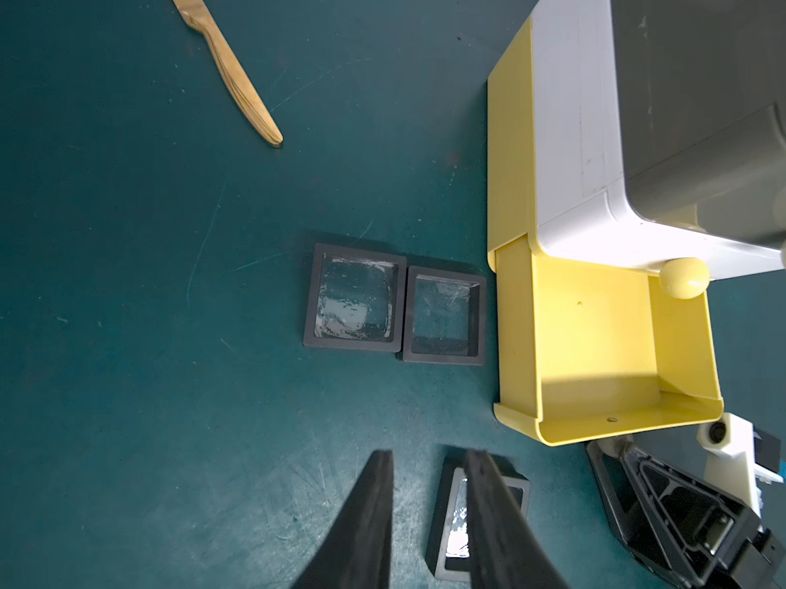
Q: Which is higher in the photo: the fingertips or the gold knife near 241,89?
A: The gold knife near 241,89 is higher in the photo.
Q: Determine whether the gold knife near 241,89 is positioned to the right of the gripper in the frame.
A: No.
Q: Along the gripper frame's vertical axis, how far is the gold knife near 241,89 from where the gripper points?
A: Move the gripper 10.1 centimeters up.
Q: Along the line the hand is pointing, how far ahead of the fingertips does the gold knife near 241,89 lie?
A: About 21.8 centimeters along the axis.
